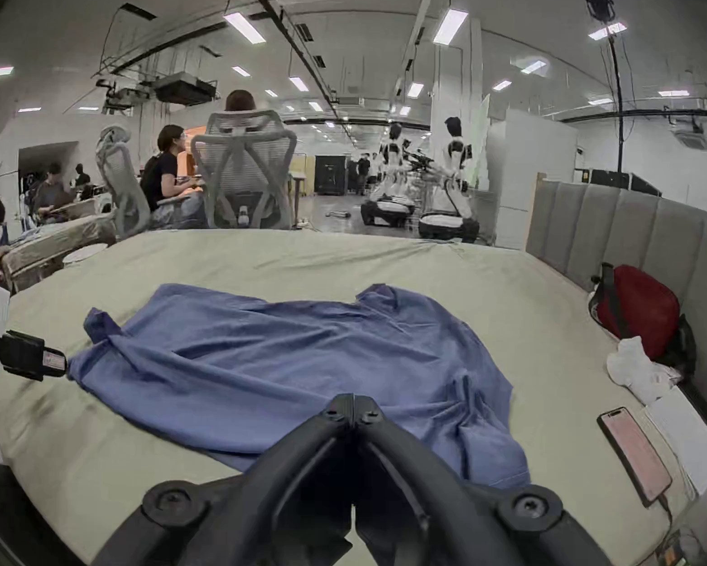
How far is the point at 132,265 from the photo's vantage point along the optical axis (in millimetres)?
638

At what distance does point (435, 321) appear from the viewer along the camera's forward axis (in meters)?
0.44

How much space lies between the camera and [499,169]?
2.59 metres

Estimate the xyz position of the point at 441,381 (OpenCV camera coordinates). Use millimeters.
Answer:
(115, 129, 310)

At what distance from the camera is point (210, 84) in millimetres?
4882

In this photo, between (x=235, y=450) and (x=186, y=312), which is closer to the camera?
(x=235, y=450)

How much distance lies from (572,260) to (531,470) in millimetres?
811

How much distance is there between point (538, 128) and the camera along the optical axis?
6.942 feet

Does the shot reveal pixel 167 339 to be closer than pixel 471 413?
No

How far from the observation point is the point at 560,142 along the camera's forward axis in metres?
2.09

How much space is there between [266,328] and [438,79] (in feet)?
21.17

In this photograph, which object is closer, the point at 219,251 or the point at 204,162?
the point at 219,251

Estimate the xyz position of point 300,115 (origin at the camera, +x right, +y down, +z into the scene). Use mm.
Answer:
(-1677, -5179, 6820)

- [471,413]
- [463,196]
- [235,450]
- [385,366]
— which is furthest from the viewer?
[463,196]

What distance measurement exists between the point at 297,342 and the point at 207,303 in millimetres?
218

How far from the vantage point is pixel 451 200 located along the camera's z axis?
109.81 inches

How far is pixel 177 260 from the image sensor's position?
691 mm

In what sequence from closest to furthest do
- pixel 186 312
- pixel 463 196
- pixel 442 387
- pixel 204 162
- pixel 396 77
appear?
pixel 442 387 → pixel 186 312 → pixel 204 162 → pixel 463 196 → pixel 396 77

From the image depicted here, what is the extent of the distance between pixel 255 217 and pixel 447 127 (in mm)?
2496

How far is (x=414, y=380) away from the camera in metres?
0.31

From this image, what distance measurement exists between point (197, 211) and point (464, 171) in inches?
108.09

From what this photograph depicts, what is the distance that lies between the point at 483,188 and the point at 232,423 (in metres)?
3.62

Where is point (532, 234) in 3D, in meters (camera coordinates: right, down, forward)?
(0.790, -0.218, 0.949)
